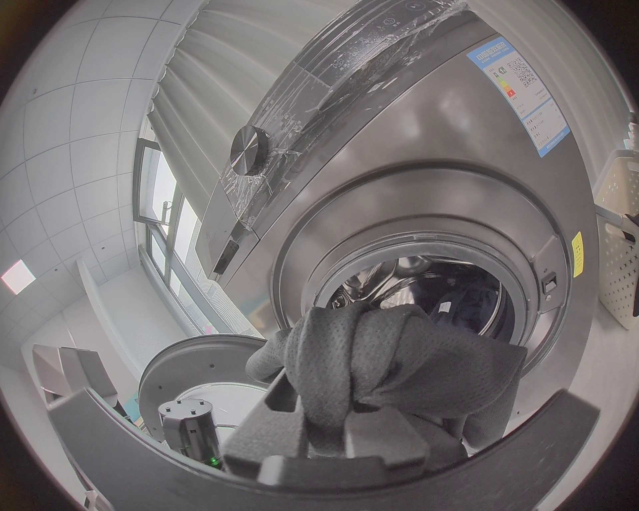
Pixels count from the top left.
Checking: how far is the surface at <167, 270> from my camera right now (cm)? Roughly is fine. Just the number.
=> 246
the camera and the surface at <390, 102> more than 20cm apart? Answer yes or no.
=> No.
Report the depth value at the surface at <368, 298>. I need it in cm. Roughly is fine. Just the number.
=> 56
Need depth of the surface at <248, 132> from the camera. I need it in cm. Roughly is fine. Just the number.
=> 16
